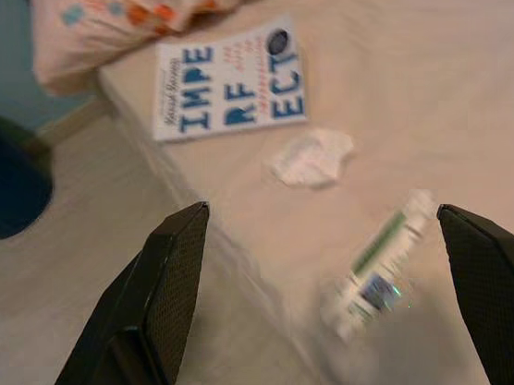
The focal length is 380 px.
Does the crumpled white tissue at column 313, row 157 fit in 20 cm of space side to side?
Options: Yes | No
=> Yes
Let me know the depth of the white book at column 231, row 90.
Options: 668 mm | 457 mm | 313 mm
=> 457 mm
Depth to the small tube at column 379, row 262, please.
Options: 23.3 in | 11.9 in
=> 11.9 in
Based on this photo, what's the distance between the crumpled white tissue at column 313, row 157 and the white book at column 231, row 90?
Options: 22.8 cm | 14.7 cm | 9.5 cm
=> 14.7 cm
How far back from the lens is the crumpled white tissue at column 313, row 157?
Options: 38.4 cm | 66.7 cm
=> 38.4 cm
